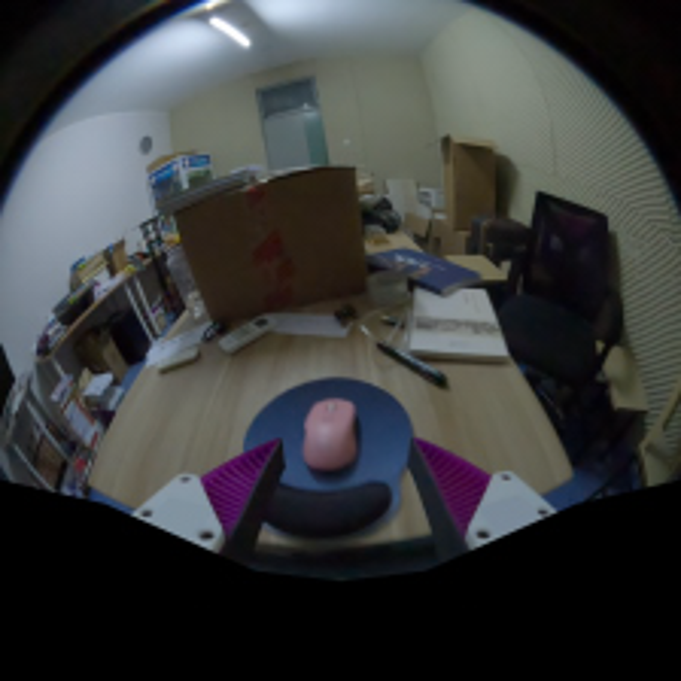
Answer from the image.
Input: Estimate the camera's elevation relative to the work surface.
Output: 302 millimeters
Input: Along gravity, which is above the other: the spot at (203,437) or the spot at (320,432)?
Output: the spot at (320,432)
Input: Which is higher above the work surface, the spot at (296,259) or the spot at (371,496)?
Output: the spot at (296,259)
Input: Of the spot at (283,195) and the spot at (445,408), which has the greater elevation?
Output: the spot at (283,195)
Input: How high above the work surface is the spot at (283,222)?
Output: 210 millimeters
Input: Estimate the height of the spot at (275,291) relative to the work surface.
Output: 53 millimeters
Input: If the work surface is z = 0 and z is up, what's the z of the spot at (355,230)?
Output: 159 millimeters
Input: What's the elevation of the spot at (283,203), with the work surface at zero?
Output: 251 millimeters
